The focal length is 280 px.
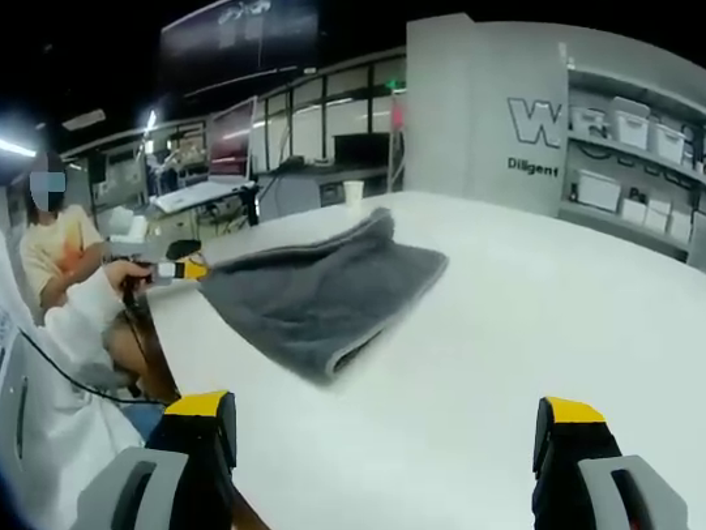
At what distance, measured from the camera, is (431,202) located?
1.032 meters

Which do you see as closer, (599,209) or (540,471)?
(540,471)

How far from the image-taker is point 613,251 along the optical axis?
0.564 meters

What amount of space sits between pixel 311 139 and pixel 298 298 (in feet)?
15.675

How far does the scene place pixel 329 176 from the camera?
2.376m

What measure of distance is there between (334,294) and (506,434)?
0.268 meters

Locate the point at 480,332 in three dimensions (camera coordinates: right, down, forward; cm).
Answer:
(15.6, 8.3, 30.6)

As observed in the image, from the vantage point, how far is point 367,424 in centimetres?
20.2

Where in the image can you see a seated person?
(56,256)

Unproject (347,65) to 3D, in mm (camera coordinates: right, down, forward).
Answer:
(-151, -2977, 3355)

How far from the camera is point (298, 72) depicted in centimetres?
58.8

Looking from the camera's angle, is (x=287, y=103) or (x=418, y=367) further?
(x=287, y=103)

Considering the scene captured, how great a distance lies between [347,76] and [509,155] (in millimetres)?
2827

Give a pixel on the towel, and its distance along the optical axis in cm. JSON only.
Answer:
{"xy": [317, 290], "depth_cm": 37.8}

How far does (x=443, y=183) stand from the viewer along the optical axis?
2.753m

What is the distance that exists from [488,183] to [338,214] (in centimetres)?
225.4

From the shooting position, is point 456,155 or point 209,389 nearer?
point 209,389

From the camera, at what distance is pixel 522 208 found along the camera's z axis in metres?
2.329

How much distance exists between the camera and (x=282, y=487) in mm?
147

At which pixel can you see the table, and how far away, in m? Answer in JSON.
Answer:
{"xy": [493, 366], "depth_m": 0.251}
